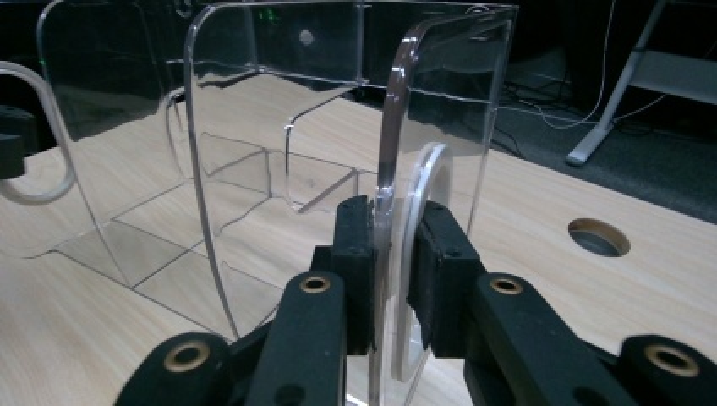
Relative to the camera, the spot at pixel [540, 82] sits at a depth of 2103 mm.
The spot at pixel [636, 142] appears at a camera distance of 1704 mm.
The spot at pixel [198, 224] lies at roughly 339 mm from the camera.
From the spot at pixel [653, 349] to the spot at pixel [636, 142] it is 2096 mm.
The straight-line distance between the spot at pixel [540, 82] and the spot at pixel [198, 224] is 2248 mm.
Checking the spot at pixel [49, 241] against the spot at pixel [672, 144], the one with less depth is the spot at pixel [49, 241].
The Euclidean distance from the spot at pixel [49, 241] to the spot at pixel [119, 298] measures 111 mm.
